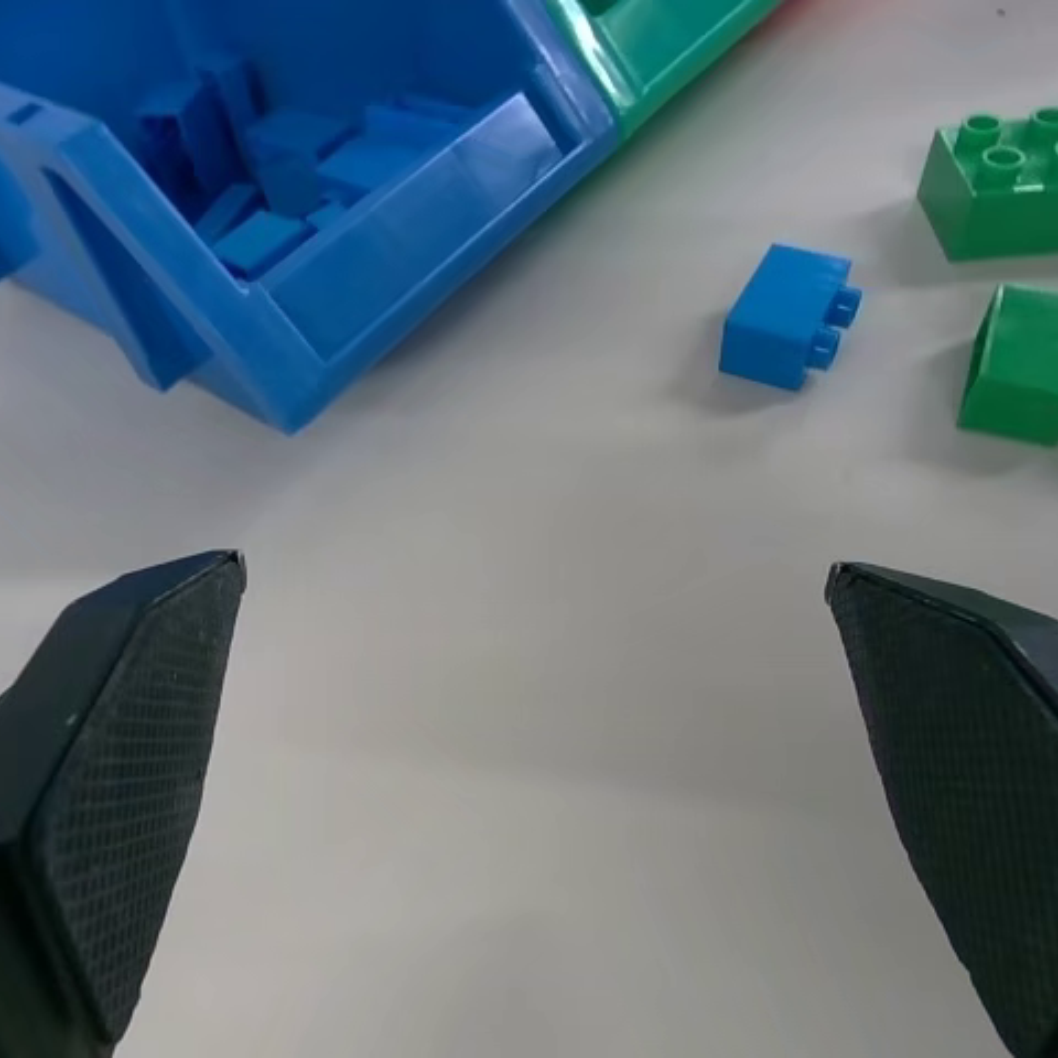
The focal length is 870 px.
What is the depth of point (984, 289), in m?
0.201
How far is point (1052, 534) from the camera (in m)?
0.157
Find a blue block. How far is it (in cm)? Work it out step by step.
Position in the image: (785, 320)
Edge pixels: (736, 300), (841, 333)
Size in the image = √((841 - 736)² + (333 - 300)²) = 110 px
Physical size ≈ 2.4 cm
Depth = focal length × physical size / size in the image = 870 × 2.4 / 110 = 19.0 cm
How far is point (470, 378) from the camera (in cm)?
20.9
